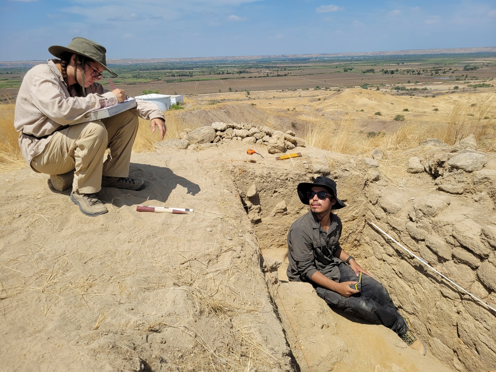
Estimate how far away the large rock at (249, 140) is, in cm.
528.9
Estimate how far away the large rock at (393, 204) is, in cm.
391.0
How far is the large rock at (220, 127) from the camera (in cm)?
546.9
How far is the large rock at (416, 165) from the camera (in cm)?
442.6
